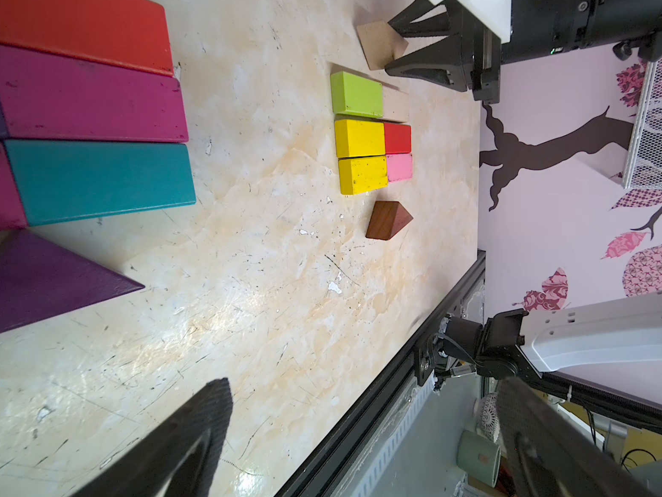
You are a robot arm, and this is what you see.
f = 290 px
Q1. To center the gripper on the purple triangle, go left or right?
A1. Left

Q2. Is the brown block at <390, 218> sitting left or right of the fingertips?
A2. Right

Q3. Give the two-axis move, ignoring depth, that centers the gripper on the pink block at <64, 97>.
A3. 11.3 centimetres left / 8.3 centimetres up

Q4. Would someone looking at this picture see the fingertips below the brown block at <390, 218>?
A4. Yes

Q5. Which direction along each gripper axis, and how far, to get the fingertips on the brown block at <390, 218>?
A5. 3.1 centimetres right / 3.1 centimetres down / 21.0 centimetres forward

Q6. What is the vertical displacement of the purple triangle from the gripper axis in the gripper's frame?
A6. 3.1 centimetres up

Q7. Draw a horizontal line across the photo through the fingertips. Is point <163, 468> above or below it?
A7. Below

